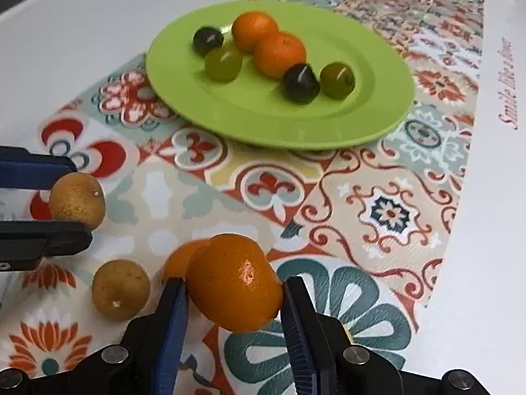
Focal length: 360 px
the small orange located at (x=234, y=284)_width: 2.6 cm.
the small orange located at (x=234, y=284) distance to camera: 10.7 cm.
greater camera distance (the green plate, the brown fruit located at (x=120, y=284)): The green plate.
